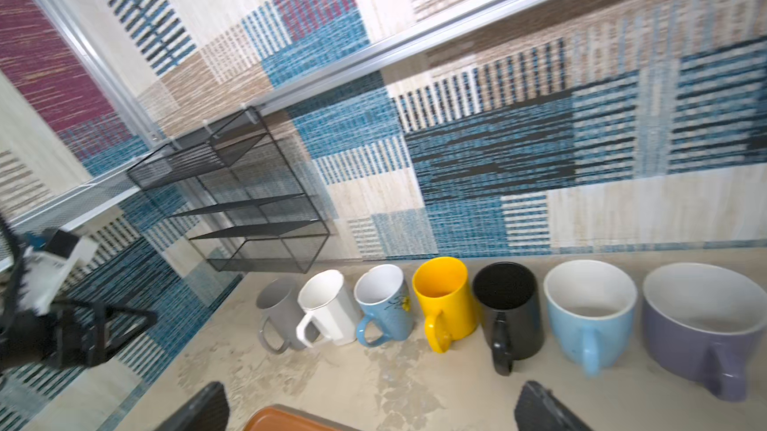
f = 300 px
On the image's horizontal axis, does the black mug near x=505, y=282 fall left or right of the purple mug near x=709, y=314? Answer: left
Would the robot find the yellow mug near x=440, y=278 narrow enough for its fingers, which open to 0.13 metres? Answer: yes
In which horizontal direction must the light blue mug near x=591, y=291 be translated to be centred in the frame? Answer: left
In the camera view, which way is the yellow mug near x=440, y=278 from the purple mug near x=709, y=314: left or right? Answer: left
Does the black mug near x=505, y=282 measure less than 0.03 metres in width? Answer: no
